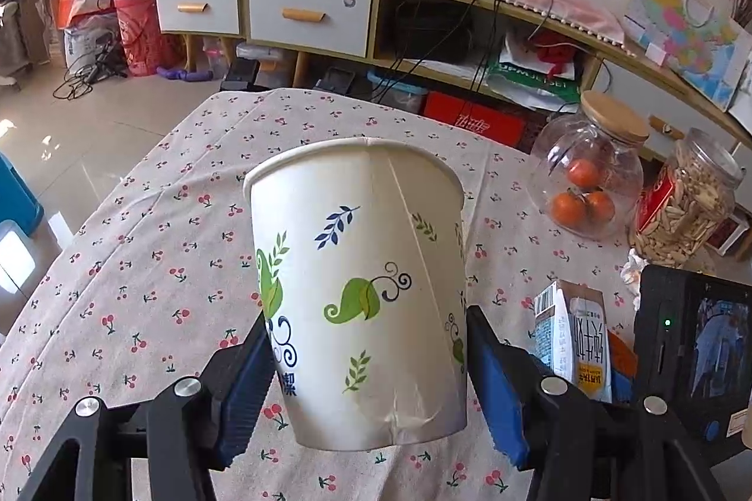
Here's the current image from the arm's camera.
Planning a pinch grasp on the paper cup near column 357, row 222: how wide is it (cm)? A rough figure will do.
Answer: The breadth of the paper cup near column 357, row 222 is about 6 centimeters.
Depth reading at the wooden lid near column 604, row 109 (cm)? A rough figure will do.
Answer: From the lens, the wooden lid near column 604, row 109 is about 30 centimeters away.
